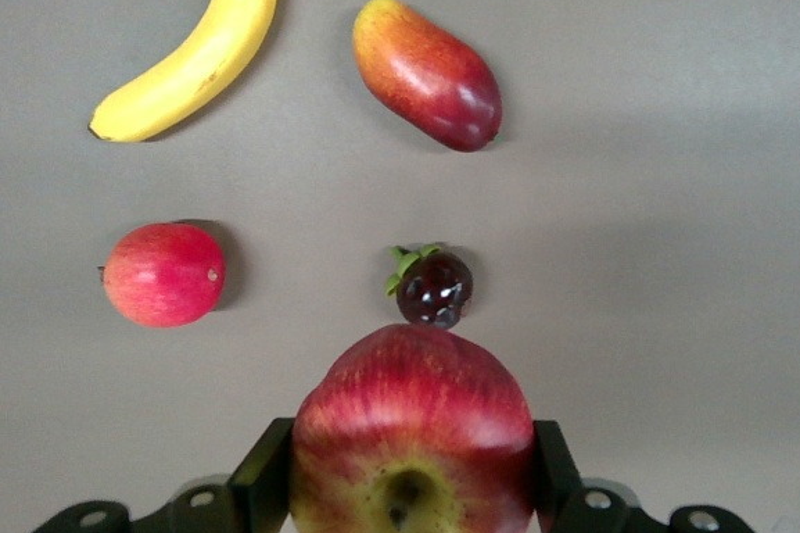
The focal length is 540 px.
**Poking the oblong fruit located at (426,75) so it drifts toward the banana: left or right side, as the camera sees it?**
right

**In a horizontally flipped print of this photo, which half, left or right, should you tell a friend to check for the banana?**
right

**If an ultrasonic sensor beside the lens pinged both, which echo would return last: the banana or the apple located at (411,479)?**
the banana

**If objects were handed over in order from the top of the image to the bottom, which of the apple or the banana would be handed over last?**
the apple

